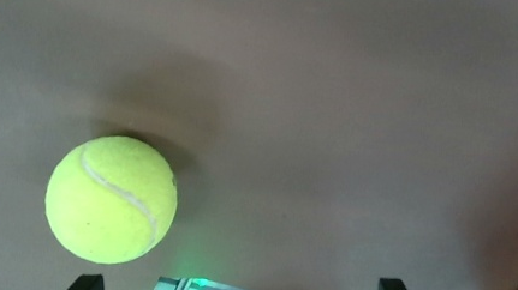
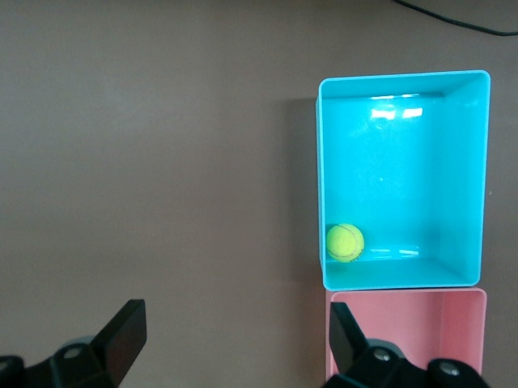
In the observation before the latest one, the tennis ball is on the left.
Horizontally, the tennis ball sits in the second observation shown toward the right.
